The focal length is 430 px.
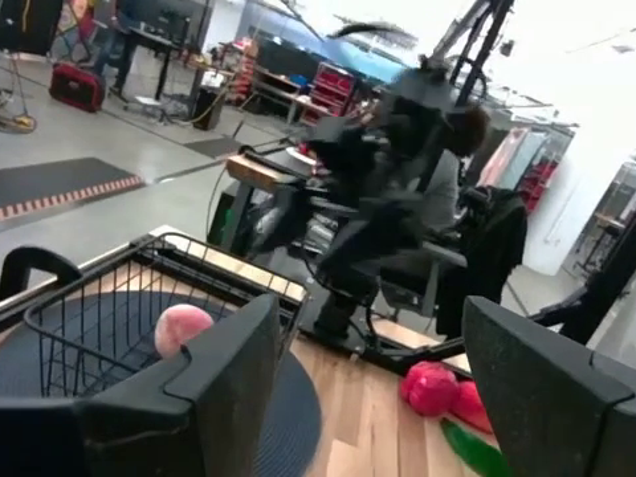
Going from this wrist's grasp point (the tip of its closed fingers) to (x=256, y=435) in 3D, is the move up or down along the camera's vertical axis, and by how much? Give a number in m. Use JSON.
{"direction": "down", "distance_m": 0.021}

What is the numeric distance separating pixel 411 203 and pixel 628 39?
5713 mm

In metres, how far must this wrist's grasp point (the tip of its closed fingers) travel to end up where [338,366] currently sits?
0.612

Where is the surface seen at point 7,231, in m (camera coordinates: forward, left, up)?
(2.291, 1.609, 0.037)

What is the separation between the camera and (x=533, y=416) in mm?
73

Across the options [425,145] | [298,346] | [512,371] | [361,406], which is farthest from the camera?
[298,346]

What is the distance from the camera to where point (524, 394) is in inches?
3.00

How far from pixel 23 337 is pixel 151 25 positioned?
5.682 metres

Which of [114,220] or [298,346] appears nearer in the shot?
[298,346]

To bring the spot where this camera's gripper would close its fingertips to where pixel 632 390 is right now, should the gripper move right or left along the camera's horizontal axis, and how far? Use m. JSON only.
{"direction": "right", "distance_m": 0.029}

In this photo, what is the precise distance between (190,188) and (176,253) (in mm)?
3236

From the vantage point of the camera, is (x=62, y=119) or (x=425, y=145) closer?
(x=425, y=145)

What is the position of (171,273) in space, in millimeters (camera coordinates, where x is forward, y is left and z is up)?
(764, 255, -62)

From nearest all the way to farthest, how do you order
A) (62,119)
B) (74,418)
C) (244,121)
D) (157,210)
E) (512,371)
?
(74,418), (512,371), (157,210), (62,119), (244,121)

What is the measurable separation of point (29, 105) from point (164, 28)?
1846 mm

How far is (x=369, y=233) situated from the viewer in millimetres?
459

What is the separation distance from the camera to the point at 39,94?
473.1 cm

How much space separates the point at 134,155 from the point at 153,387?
4509 mm

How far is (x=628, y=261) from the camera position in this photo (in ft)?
2.003

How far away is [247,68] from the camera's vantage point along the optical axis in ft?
17.972

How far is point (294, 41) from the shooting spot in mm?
5285

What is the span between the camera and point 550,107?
197.47 inches

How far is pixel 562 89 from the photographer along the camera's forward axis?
4.936 metres

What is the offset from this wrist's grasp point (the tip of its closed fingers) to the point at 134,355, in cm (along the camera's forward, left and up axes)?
(44.6, 24.9, -12.9)

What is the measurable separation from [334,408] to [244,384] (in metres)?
0.561

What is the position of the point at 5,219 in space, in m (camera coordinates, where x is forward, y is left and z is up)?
(2.383, 1.680, 0.103)

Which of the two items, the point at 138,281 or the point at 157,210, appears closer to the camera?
the point at 138,281
